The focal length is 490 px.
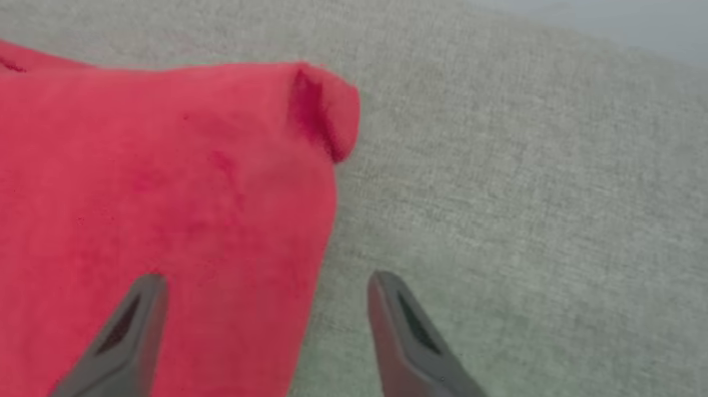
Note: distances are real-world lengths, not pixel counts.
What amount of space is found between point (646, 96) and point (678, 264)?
7.0 centimetres

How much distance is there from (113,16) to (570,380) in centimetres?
21.3

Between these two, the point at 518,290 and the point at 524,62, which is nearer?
the point at 518,290

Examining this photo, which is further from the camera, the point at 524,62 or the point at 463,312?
the point at 524,62

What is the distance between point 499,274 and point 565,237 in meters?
0.028

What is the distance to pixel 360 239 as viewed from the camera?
0.168m

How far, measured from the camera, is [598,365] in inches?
6.44

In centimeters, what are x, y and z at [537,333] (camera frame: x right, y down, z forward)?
(5.5, 4.1, 16.4)

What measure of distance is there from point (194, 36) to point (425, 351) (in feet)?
0.533

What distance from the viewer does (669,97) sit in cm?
21.7

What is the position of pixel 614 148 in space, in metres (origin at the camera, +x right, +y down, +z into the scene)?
(0.093, -0.018, 0.200)

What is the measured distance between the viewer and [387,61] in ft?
0.669

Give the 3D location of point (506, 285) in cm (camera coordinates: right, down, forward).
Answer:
(4.7, 2.8, 16.9)

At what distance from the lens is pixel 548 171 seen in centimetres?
19.1

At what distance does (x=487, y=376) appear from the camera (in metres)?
0.156

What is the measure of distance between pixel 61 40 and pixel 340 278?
0.150m

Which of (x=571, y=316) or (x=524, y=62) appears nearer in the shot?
(x=571, y=316)

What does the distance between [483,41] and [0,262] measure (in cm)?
19.8

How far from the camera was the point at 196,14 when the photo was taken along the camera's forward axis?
20.2 centimetres

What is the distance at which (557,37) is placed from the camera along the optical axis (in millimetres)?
224

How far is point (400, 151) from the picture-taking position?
0.185 metres
